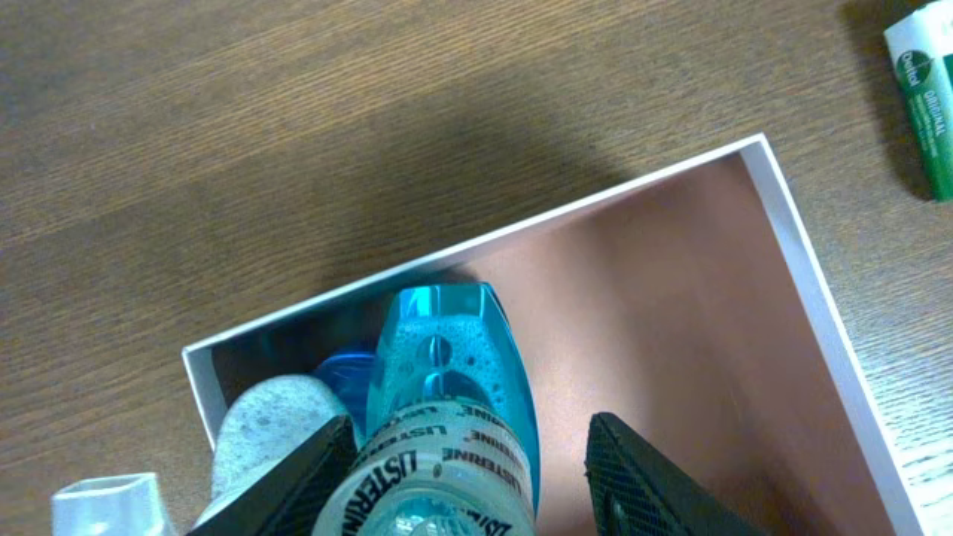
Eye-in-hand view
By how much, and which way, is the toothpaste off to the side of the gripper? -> Right by 199 millimeters.
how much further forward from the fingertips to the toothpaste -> 170 millimeters.
